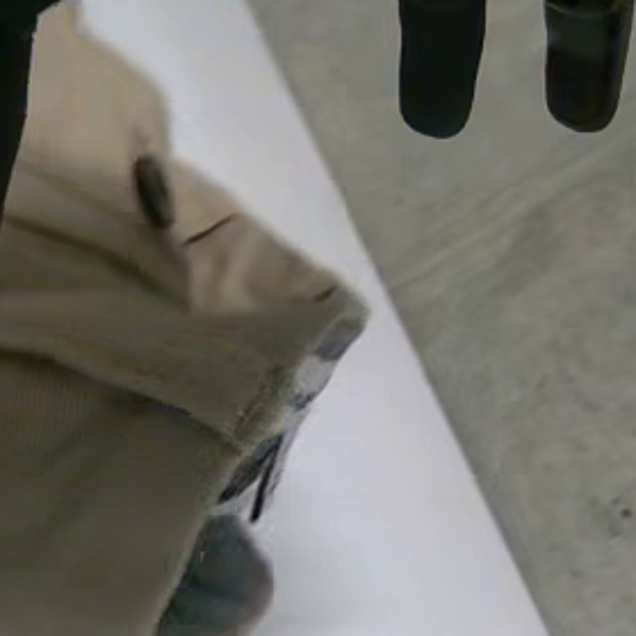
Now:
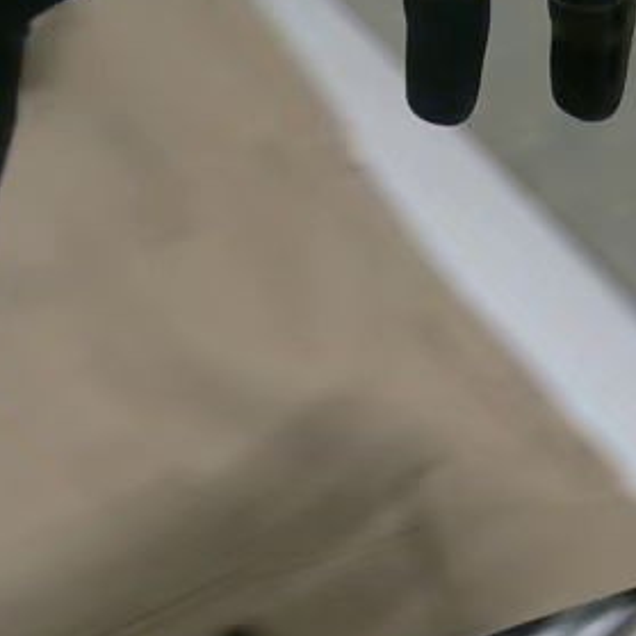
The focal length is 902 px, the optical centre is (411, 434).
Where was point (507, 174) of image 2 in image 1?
[399, 316]
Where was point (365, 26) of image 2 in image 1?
[301, 110]
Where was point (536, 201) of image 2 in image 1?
[422, 357]
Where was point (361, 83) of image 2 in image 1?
[275, 161]
